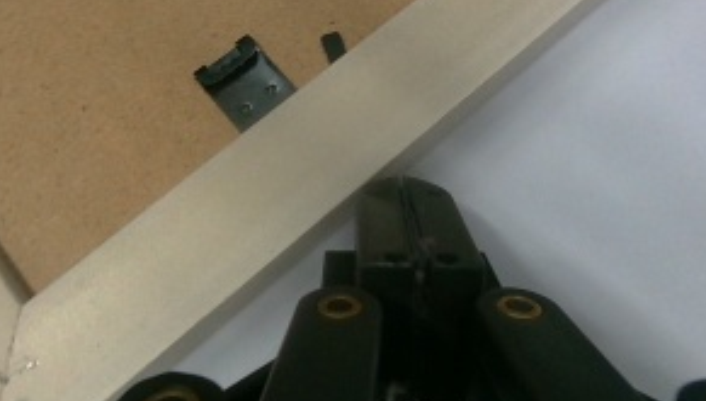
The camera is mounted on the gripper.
Given point (457,198) and point (178,40), return the one closer to the camera.
Point (457,198)
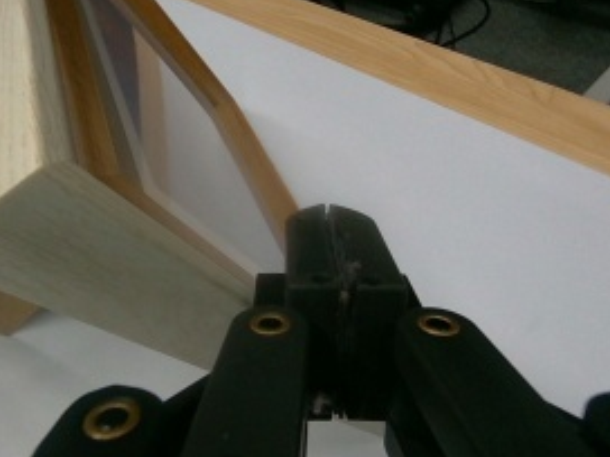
Given point (449,178) and point (117,303), return the one closer to the camera.
Point (117,303)
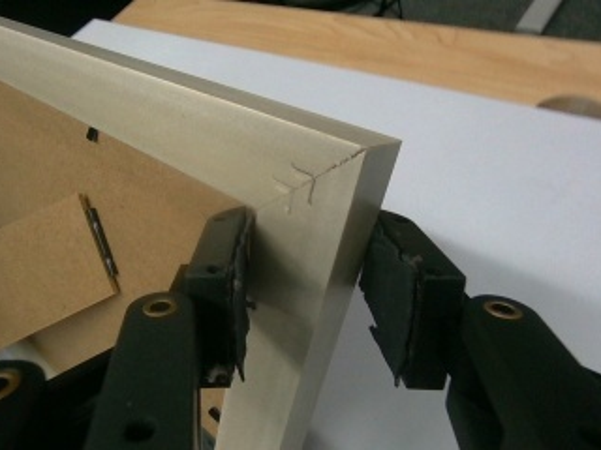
Given point (156,192) and point (551,149), return the one closer to the camera.
Point (156,192)
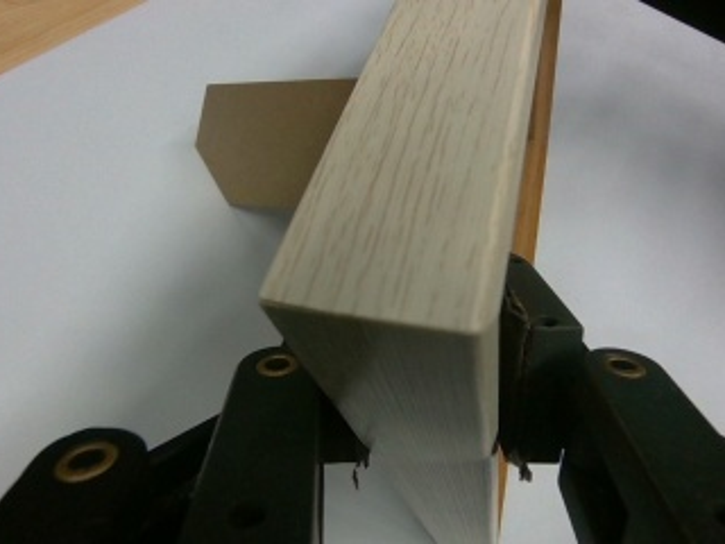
Given point (223,128) and point (608,368), return the one closer to the camera.
Point (608,368)
